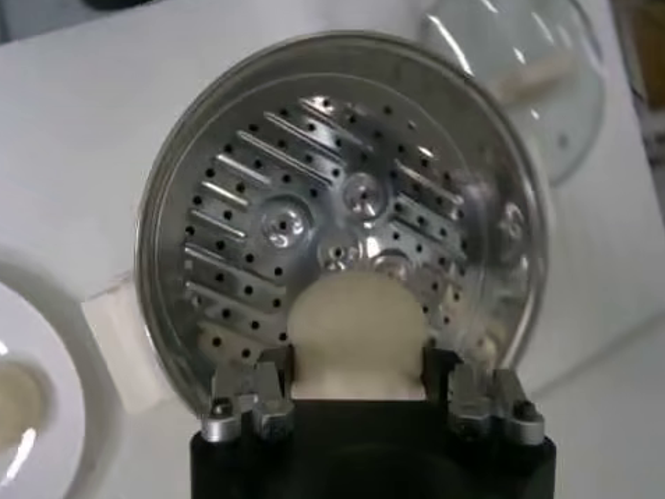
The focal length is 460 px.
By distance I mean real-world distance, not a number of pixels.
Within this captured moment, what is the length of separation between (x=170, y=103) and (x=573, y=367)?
61.2 centimetres

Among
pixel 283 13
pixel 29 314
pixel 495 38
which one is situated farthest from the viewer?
pixel 495 38

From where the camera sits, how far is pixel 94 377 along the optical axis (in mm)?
451

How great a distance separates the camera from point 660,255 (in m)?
0.66

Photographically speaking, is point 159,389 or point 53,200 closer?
point 159,389

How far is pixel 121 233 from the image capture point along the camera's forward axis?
1.476 feet

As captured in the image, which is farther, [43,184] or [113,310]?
[43,184]

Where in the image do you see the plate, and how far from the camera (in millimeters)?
[38,374], 424 millimeters

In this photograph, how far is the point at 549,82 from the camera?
53.4 centimetres

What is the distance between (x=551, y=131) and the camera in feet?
1.92

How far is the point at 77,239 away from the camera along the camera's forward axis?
1.440 feet

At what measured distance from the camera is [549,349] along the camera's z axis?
617mm

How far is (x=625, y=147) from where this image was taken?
62.8 centimetres

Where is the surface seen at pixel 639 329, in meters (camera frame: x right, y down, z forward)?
(0.449, 0.117, 0.661)

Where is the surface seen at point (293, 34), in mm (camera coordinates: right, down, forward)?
(-42, -234, 493)

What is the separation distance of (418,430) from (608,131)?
2.044ft

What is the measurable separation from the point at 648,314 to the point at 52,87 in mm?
806

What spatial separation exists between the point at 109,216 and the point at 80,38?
0.562ft

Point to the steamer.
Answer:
(233,200)
